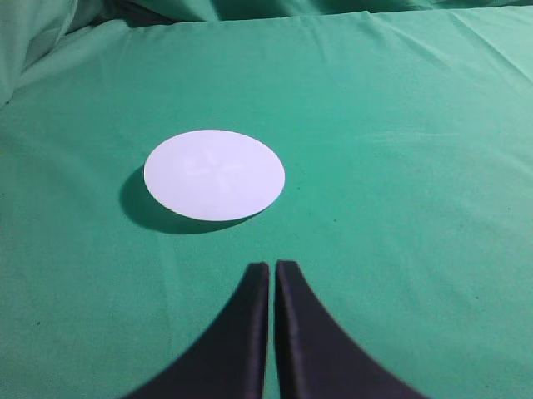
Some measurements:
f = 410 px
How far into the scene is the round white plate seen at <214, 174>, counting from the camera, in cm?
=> 34.4
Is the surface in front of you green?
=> Yes, the surface is green.
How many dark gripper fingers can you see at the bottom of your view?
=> Two
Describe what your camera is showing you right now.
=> I see a green surface, like a covered tabletop, with a flat, pale disc that looks like a plate lying on it, left of centre. Two thin, dark gripper fingers reach up from the bottom edge of the view. The rest of the green surface is mostly bare.
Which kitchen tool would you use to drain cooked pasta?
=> A colander
